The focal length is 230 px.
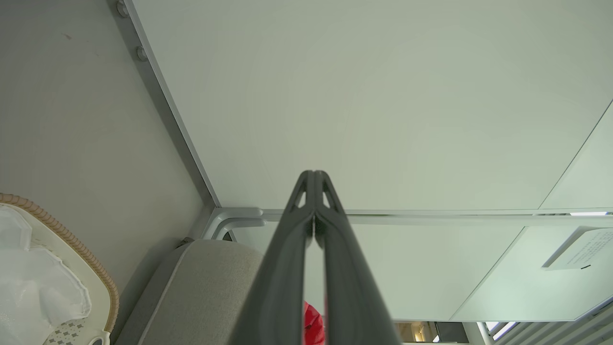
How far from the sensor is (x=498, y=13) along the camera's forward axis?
46.5 centimetres

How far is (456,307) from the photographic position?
1.193 metres

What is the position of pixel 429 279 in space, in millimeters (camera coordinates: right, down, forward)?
(561, 449, 1057)

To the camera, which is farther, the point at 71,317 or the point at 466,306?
the point at 466,306

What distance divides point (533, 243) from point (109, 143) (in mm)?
1447

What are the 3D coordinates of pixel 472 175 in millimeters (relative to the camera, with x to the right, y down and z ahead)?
(514, -23, 714)

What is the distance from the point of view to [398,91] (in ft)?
1.918

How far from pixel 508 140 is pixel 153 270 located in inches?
42.16

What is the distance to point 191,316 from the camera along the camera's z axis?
21.51 inches

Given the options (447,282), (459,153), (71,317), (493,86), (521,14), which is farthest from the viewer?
(447,282)

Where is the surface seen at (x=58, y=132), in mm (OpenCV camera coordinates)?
(-485, -98, 424)

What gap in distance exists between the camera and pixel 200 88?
1.974ft

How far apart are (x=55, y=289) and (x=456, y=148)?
3.042 feet

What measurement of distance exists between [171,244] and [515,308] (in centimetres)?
165.8

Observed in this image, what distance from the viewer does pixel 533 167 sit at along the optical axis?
2.231ft

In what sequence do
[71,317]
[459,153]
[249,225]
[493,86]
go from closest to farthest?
1. [71,317]
2. [493,86]
3. [459,153]
4. [249,225]

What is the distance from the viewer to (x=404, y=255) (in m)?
0.966

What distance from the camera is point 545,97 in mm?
554

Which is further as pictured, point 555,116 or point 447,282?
point 447,282

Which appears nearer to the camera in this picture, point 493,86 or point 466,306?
point 493,86

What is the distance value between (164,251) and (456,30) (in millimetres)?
964

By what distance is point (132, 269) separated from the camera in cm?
57.9

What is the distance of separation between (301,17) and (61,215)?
0.633 m
